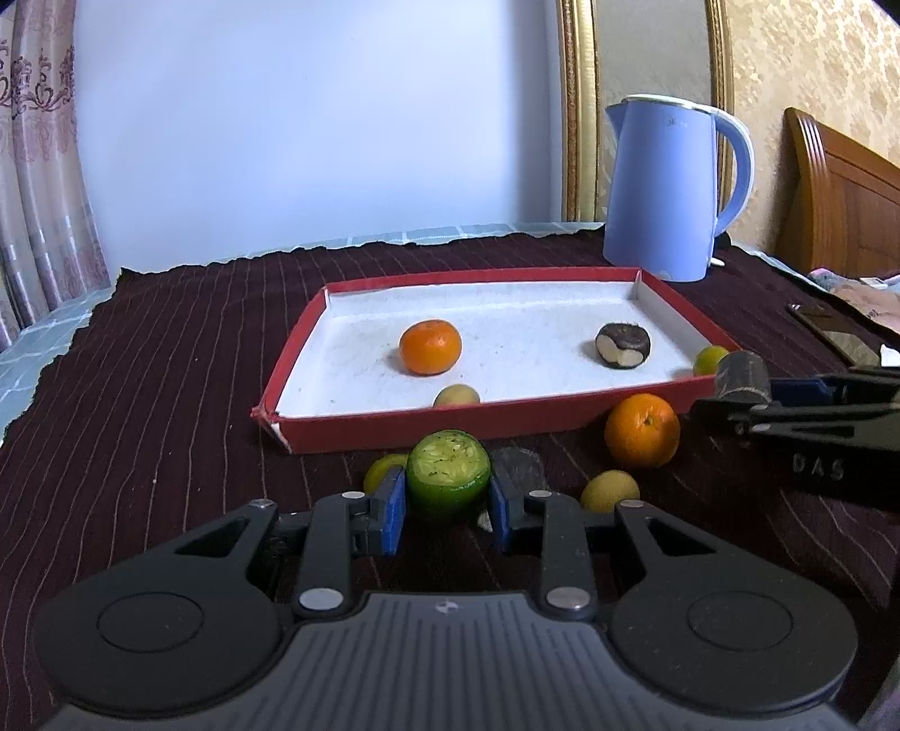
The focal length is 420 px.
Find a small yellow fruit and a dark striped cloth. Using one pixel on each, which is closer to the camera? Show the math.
Small yellow fruit: pixel (457, 395), depth ≈ 23.9 cm
Dark striped cloth: pixel (169, 366), depth ≈ 33.3 cm
Compare the depths: 23.9 < 33.3
Answer: small yellow fruit
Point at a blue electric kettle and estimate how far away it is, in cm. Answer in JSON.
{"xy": [670, 189], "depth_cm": 41.8}
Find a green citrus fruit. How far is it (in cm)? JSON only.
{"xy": [448, 474], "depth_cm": 13.8}
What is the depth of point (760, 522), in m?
0.167
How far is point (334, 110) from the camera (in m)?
0.755
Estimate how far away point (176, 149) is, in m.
0.753
